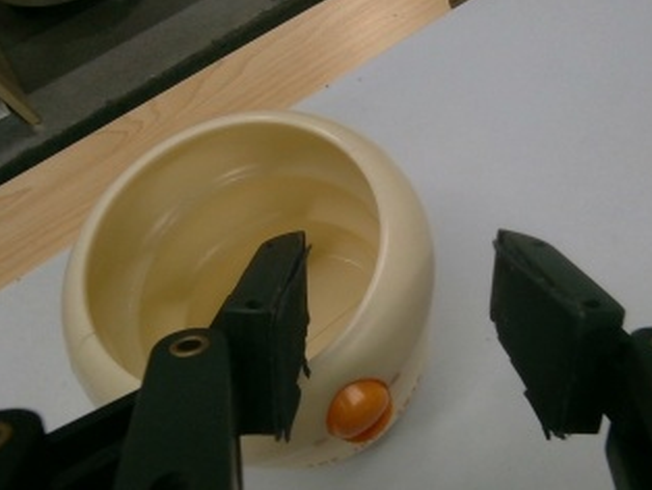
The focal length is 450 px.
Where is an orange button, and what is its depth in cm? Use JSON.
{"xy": [360, 407], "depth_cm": 9.9}
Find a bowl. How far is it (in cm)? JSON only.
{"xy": [171, 231], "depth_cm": 15.2}
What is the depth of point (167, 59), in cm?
127.5
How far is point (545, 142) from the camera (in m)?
0.239
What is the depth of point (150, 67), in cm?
126.7
